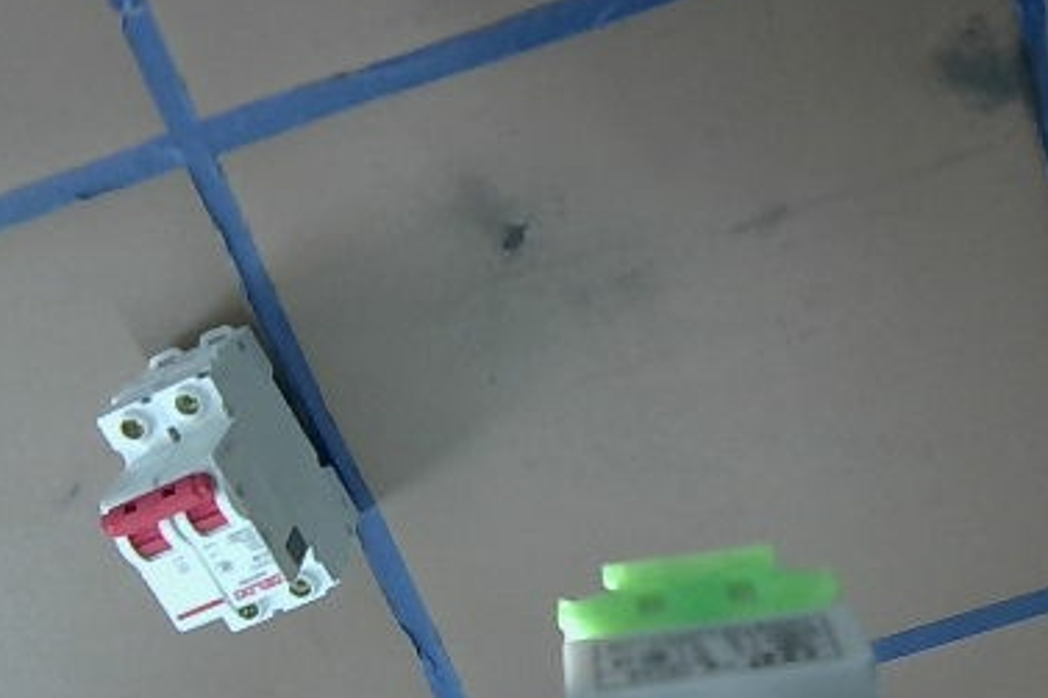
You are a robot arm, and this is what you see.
Would the breaker be cut away before the middle if you cropped the photo bit by bit from its left side? yes
Which way does the breaker travel if it's shoved outward, away from the photo's middle, left or right? left
